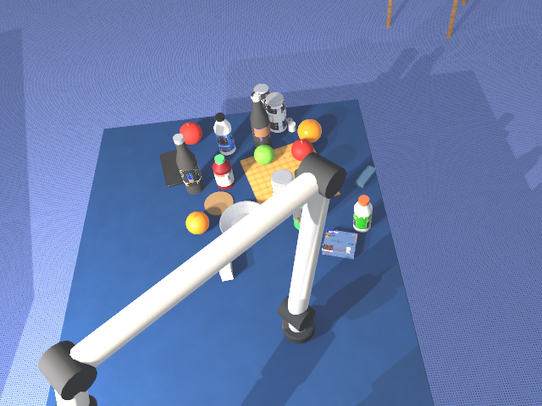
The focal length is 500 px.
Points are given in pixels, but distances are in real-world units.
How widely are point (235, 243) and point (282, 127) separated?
925mm

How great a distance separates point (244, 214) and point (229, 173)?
0.139 meters

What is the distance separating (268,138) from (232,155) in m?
0.144

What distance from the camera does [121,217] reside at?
1.589 metres

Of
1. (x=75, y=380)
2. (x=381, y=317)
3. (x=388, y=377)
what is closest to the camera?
(x=75, y=380)

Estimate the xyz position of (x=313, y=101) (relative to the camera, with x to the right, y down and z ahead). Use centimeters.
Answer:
(24.2, -57.3, 283.8)

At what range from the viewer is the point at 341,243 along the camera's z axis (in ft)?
4.654

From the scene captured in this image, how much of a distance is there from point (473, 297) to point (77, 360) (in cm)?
168.0

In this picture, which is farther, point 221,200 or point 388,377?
point 221,200

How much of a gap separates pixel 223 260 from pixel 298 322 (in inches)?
15.73

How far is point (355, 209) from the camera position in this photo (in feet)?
4.618

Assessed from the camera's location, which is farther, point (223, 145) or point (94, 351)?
point (223, 145)

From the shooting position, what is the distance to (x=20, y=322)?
217.1 cm

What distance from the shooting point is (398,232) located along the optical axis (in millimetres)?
2256

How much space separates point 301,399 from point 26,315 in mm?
1513

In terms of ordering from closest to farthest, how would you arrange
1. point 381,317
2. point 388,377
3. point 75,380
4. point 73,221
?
point 75,380
point 388,377
point 381,317
point 73,221

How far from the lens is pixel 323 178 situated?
2.965 ft

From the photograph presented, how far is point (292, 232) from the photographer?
149.0cm

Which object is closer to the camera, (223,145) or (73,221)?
(223,145)

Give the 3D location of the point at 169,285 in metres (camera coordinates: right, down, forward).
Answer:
(-0.169, 0.138, 0.839)

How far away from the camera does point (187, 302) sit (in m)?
1.384

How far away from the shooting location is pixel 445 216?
2279 millimetres

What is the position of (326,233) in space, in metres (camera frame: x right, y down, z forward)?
(0.160, 0.089, 1.443)
